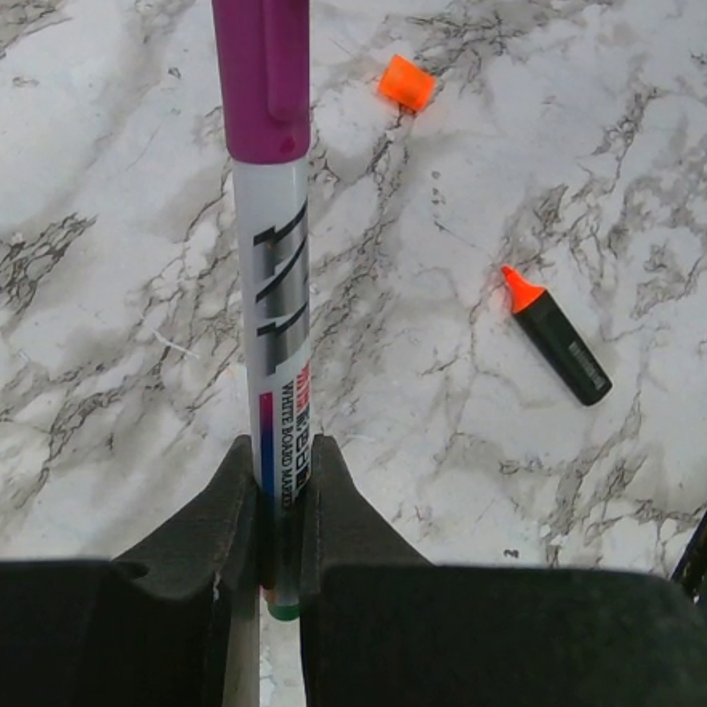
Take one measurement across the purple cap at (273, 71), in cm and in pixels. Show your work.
True size ~ 1.0 cm
Endpoints: (220, 71), (308, 71)
Size in pixels = 308 - 220 = 88 px
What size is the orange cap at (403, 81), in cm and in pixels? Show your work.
True size ~ 3.2 cm
Endpoints: (385, 72), (430, 96)
Size in pixels = sqrt((430 - 385)**2 + (96 - 72)**2) = 51 px
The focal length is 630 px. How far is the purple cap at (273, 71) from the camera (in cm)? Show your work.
Depth = focal length * true size / size in pixels = 630 * 1.0 / 88 = 7.2 cm
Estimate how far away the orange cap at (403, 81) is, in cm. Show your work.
Depth = focal length * true size / size in pixels = 630 * 3.2 / 51 = 39.5 cm
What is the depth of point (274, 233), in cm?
8.4
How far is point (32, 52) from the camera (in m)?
0.329
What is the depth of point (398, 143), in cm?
39.0
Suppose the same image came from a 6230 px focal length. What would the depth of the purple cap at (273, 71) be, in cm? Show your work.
Depth = focal length * true size / size in pixels = 6230 * 1.0 / 88 = 70.8 cm
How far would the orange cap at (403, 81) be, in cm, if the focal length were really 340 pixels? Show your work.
Depth = focal length * true size / size in pixels = 340 * 3.2 / 51 = 21.3 cm
